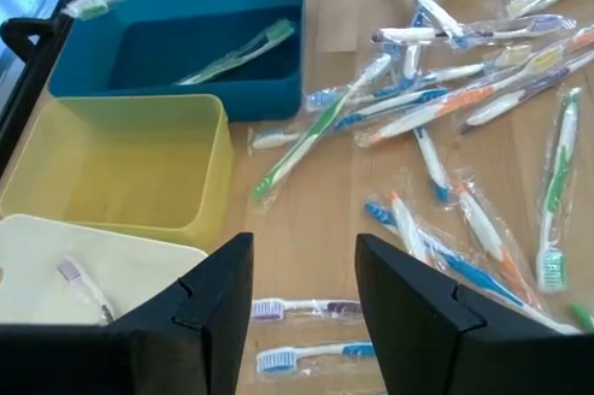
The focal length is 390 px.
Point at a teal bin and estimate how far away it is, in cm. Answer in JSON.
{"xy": [134, 49], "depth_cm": 48.4}
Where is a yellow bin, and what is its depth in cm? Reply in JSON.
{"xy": [123, 171], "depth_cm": 40.1}
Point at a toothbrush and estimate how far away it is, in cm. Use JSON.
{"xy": [551, 269], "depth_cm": 28.1}
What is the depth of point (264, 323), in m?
0.309
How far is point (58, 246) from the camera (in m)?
0.320
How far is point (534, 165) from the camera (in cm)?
32.7
